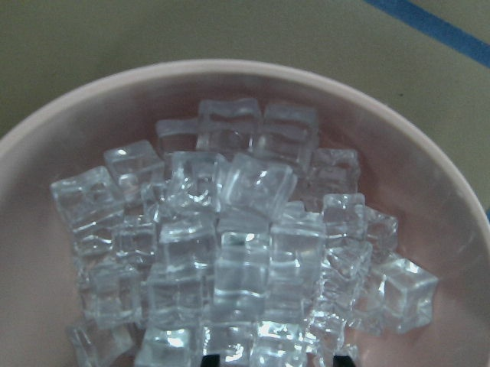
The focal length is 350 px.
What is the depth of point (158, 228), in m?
0.16
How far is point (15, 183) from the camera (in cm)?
12.5
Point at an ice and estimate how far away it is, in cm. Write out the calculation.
Pixel: (133, 164)
Edge pixels: (115, 181), (157, 157)
Size in the image = sqrt((157 - 115)^2 + (181 - 157)^2) = 48 px
Real size: about 2.3 cm
Depth = focal length * real size / size in the image = 350 * 2.3 / 48 = 16.8 cm
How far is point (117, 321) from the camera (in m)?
0.18
